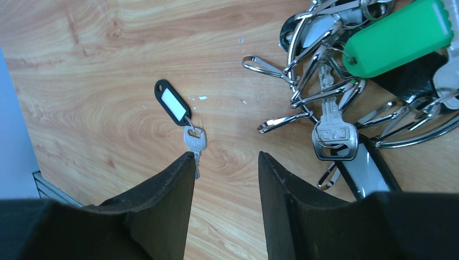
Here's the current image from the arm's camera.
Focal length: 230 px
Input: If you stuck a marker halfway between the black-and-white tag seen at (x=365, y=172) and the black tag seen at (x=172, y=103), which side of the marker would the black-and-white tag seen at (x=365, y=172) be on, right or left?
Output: right
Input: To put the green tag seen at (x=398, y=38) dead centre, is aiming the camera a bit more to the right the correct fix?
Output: yes
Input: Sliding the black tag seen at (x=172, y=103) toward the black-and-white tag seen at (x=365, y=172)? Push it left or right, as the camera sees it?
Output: right
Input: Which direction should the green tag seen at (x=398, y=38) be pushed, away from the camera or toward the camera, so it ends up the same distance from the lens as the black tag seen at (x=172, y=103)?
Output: away from the camera
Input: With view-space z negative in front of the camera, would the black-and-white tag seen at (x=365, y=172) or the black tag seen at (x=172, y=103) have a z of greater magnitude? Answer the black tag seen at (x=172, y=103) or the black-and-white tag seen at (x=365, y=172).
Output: the black tag
